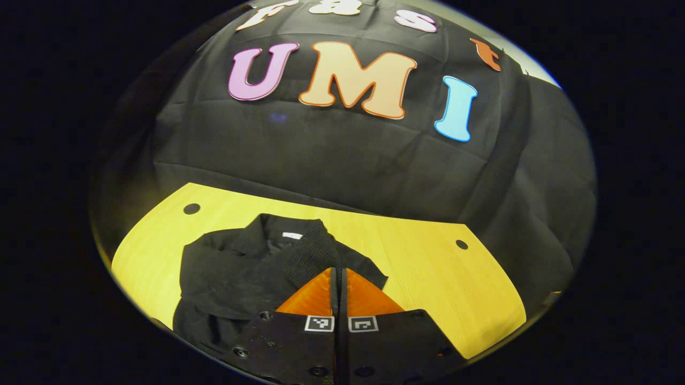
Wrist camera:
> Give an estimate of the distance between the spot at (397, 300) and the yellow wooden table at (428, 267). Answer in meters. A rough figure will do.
0.15
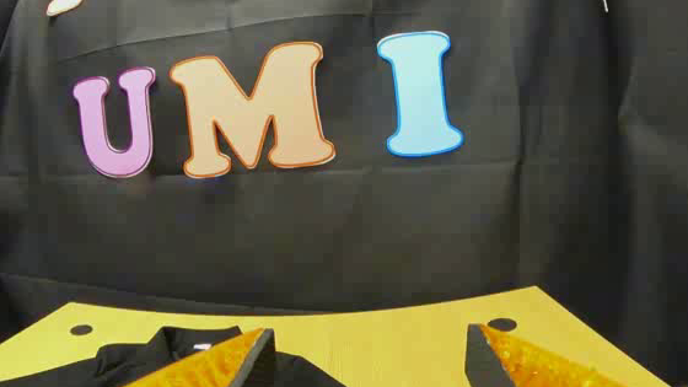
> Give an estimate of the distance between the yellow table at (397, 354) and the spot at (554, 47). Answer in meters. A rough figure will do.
0.81
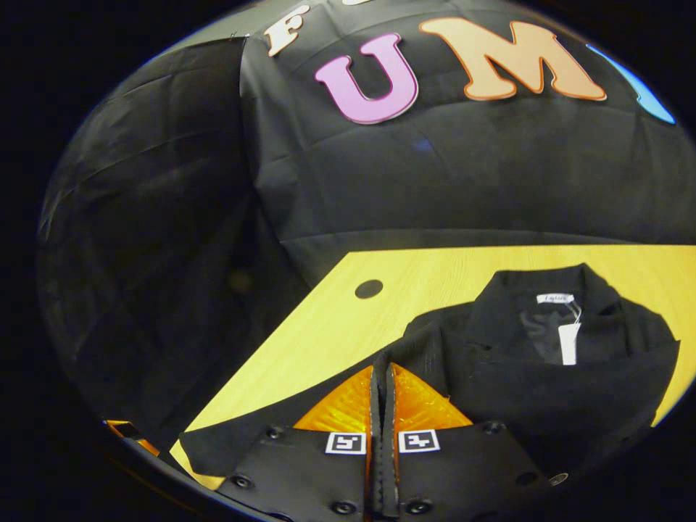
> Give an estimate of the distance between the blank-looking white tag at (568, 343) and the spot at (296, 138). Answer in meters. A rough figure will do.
0.87
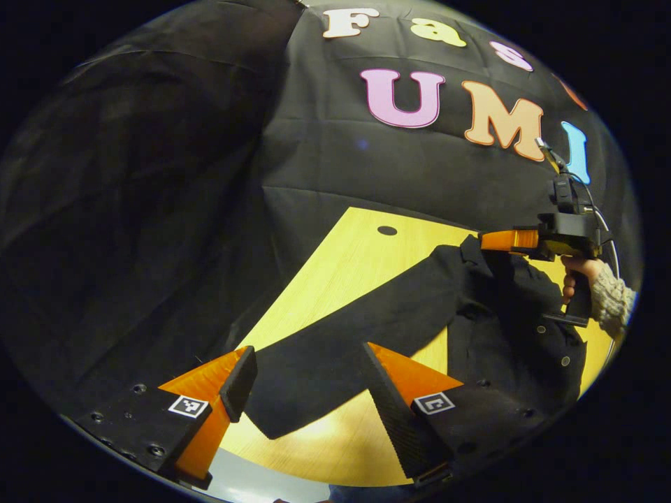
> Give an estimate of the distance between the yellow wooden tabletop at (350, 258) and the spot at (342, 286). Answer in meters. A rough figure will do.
0.09
